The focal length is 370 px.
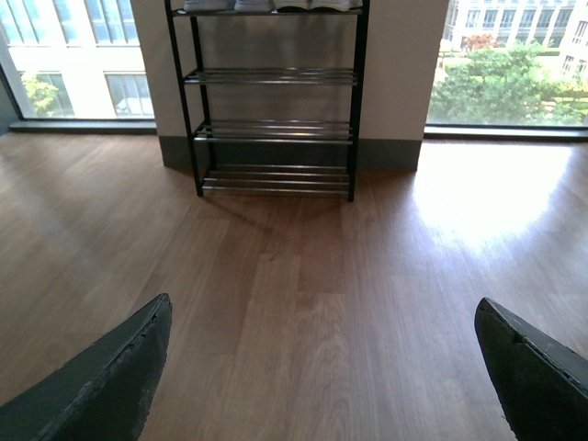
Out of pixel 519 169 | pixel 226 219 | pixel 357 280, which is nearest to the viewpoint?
pixel 357 280

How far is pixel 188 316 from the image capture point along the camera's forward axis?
0.774m

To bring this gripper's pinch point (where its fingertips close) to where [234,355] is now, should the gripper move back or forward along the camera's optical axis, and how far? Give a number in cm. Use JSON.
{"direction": "forward", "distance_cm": 59.4}

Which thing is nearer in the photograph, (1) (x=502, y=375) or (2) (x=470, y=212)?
(1) (x=502, y=375)

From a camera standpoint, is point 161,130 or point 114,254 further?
point 161,130

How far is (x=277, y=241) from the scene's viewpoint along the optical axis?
0.996 meters

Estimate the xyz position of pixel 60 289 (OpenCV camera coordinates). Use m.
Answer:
(-0.543, 0.151, 0.841)

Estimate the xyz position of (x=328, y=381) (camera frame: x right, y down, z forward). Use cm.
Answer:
(6.1, 27.9, 64.7)

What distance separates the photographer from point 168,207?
1154 millimetres

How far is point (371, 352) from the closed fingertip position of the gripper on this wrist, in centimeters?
64.9

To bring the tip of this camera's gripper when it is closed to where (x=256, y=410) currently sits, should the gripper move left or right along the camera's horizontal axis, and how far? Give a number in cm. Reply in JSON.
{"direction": "left", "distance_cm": 7.1}

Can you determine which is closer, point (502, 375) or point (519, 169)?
point (502, 375)

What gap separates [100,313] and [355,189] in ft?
2.757

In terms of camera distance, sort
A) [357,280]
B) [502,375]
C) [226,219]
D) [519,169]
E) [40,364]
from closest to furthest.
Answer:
[502,375] < [40,364] < [357,280] < [226,219] < [519,169]

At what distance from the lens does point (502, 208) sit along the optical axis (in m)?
1.133

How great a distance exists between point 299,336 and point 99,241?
25.02 inches

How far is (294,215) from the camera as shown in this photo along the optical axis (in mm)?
1109

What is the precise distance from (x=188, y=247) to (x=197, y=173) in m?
0.339

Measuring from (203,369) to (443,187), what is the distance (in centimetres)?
97.9

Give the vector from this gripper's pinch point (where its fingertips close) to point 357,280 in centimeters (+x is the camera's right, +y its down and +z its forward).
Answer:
(14.1, 10.8, 75.9)

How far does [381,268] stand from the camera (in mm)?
893

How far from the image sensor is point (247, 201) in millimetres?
1179

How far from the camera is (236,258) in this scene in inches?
36.79

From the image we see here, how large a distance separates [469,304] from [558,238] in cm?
43.0

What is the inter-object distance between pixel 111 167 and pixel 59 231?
442 mm

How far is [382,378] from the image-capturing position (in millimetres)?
650

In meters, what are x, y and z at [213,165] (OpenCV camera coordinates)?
(-0.305, -0.223, 1.384)
